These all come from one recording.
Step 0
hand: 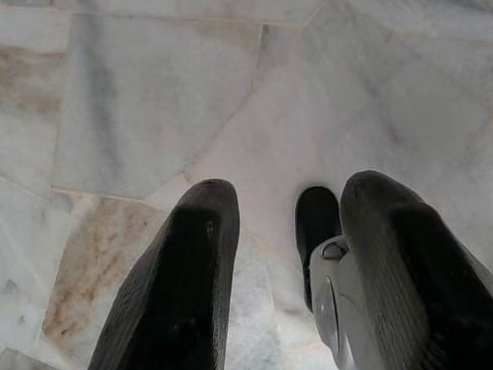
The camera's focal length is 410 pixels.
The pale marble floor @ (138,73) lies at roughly 70.5 cm from the camera.
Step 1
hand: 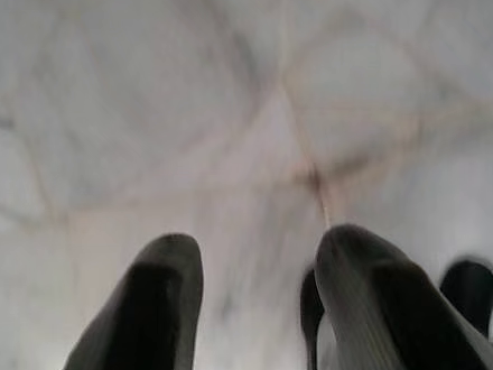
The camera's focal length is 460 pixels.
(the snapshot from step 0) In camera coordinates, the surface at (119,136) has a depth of 71.4 cm.
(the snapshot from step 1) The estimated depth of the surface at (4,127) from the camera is 68.4 cm.
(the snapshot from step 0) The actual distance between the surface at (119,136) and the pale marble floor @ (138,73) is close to 11.3 cm.
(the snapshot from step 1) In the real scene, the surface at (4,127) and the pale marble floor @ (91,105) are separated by 14.4 cm, point to point.
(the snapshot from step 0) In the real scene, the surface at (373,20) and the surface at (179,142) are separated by 37.7 cm, point to point.
